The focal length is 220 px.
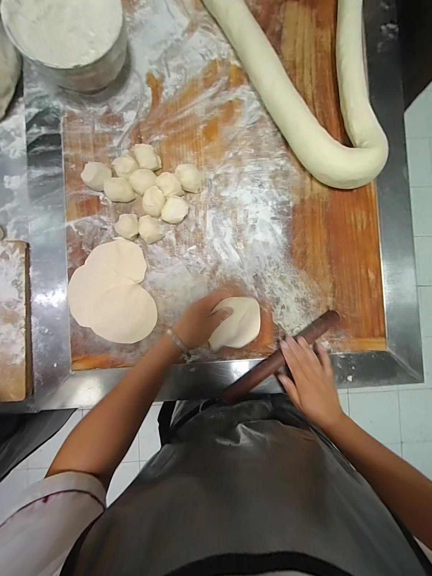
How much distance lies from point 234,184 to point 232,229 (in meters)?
0.095

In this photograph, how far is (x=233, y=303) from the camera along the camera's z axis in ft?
1.289

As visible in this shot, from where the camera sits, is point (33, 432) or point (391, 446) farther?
point (391, 446)

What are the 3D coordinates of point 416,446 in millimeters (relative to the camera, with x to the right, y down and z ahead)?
(1172, 929, 1297)

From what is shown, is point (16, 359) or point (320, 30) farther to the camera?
point (320, 30)

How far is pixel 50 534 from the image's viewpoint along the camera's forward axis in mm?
194

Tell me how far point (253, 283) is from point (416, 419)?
1606mm

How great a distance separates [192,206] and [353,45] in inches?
17.30

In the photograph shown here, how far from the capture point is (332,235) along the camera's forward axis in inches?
18.47

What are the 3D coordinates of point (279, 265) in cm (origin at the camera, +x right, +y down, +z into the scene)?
(13.3, -4.6, 46.2)

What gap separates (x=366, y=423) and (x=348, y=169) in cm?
148.0

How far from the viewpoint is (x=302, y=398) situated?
399mm

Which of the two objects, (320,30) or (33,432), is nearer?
(320,30)

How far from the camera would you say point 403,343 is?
18.43 inches

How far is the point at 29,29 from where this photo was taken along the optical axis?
1.243 ft

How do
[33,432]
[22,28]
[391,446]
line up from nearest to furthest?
[22,28]
[33,432]
[391,446]

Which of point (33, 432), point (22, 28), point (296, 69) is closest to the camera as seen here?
point (22, 28)

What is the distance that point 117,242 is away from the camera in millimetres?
451

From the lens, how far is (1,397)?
1.403ft

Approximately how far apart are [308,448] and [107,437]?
243 mm

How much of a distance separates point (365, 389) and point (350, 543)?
1.443 meters

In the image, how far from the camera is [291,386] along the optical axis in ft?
1.345

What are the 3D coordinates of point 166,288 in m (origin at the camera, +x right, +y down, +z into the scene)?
(-0.102, 0.001, 0.455)
